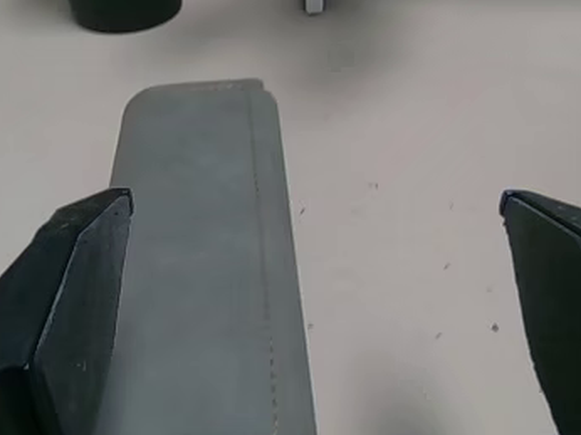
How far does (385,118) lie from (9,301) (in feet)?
0.663

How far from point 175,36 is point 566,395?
0.276m

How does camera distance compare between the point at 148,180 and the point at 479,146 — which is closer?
the point at 148,180

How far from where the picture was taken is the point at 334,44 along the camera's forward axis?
1.031 ft

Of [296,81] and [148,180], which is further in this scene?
[296,81]

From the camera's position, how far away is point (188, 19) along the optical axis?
340mm

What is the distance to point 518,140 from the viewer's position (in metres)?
0.254

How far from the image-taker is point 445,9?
1.114 feet

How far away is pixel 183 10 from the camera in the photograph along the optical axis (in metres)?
0.349

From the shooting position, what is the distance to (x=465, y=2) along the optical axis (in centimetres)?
34.4

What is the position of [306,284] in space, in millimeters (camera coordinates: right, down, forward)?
(5, 20, 203)

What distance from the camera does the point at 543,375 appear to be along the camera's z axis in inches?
4.15

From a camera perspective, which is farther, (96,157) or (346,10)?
(346,10)

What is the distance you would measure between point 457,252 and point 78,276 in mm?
142

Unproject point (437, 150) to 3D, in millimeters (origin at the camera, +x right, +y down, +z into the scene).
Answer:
(55, -26, 251)

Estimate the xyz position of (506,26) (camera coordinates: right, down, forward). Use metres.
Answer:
(0.106, -0.095, 0.323)

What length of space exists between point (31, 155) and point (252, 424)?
0.532ft

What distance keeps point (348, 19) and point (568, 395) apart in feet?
0.881

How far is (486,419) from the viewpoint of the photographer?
169 mm

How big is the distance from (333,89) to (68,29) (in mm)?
151

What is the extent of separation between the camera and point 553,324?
0.103 m

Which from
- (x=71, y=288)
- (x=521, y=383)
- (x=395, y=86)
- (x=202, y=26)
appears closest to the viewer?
(x=71, y=288)

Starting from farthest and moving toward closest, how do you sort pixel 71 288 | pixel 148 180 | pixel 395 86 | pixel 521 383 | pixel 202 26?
1. pixel 202 26
2. pixel 395 86
3. pixel 148 180
4. pixel 521 383
5. pixel 71 288
